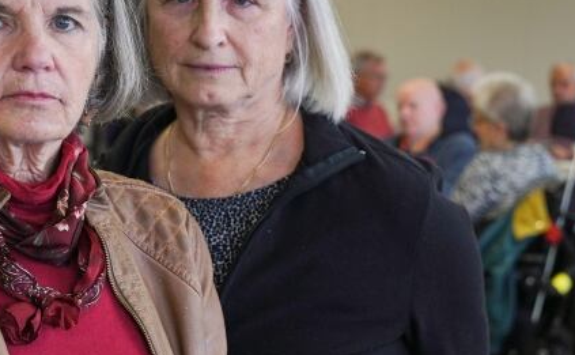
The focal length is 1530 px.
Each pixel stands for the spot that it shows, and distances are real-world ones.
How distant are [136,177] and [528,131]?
14.9 feet

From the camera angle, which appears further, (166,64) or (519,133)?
(519,133)

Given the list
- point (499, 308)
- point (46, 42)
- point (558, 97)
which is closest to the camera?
point (46, 42)

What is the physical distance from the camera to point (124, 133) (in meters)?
2.04

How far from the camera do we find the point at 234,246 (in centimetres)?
184

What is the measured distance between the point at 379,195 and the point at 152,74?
12.4 inches

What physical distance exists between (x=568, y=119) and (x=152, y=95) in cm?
871

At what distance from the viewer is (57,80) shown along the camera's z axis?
1.43 metres

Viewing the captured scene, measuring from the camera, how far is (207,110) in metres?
1.89

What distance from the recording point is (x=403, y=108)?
22.1ft

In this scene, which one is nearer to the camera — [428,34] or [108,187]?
[108,187]

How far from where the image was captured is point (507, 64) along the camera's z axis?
13.6 m

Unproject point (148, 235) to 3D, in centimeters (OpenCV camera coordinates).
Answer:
(-14, 6, 153)

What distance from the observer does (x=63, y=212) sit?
142 centimetres

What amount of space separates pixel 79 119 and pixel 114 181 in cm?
8

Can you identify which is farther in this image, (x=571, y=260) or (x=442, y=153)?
(x=442, y=153)

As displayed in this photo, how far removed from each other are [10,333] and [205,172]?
60cm

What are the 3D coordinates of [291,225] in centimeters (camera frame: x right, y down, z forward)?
(0, 6, 184)

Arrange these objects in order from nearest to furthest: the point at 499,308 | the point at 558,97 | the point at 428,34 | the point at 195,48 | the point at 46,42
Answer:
1. the point at 46,42
2. the point at 195,48
3. the point at 499,308
4. the point at 558,97
5. the point at 428,34

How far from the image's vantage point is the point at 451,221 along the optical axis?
6.36 ft

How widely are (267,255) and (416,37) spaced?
12300 mm

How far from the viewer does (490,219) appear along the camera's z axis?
18.3 ft

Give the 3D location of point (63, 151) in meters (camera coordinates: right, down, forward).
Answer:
(-0.22, -0.02, 1.46)
